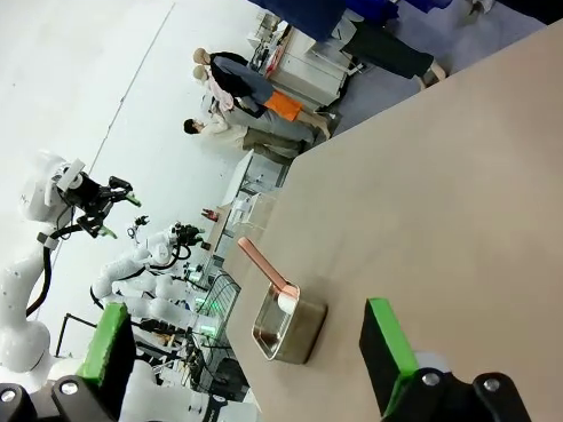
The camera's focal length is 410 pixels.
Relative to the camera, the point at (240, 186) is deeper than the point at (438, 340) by four hundred twelve centimetres.
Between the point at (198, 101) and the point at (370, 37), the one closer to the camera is the point at (370, 37).
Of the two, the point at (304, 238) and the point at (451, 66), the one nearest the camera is the point at (304, 238).
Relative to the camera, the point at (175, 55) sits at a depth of four hundred forty-five centimetres.
